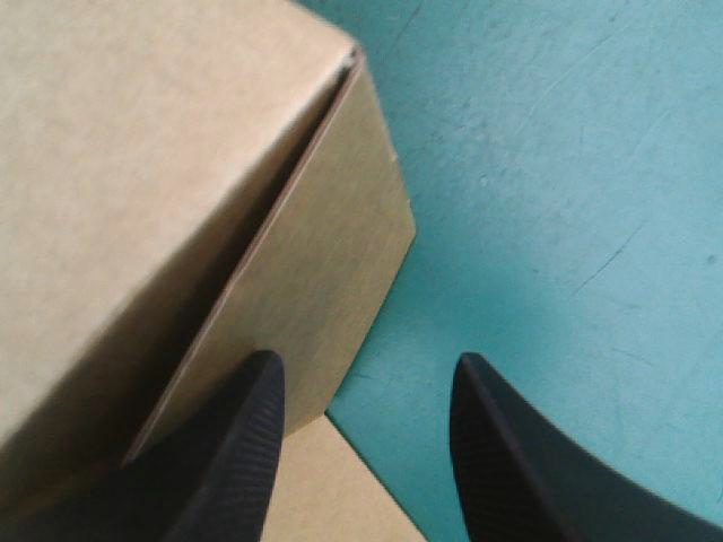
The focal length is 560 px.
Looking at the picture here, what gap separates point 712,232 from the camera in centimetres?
24.6

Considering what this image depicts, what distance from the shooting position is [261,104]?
0.294ft

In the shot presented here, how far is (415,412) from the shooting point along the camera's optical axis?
0.897ft

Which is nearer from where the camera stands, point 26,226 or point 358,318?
point 26,226

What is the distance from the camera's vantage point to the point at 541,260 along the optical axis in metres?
0.261

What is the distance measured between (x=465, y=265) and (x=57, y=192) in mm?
206

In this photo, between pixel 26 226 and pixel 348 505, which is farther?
pixel 348 505

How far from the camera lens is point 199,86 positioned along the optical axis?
0.091m

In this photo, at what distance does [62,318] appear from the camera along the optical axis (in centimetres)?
8.3

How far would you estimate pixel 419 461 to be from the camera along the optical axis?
273mm

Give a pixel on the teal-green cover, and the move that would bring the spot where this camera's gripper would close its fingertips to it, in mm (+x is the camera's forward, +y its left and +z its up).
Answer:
(542, 169), offset (138, -84, 67)

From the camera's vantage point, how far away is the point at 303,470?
285mm

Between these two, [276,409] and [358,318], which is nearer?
[276,409]

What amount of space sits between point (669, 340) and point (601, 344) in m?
0.028

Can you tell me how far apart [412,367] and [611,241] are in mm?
109

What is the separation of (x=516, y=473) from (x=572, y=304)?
19.6 centimetres

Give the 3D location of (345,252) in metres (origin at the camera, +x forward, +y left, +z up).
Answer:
(0.158, 0.004, -0.002)

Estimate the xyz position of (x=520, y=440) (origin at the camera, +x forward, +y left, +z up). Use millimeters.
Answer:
(84, -24, -30)
